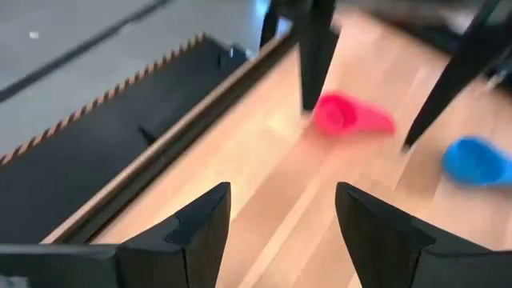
The lateral offset of the light blue cup from the gripper fingertips is eleven inches to the right.
Ignoring sideways offset, the light blue cup is ahead of the fingertips along the approach axis by nine inches.
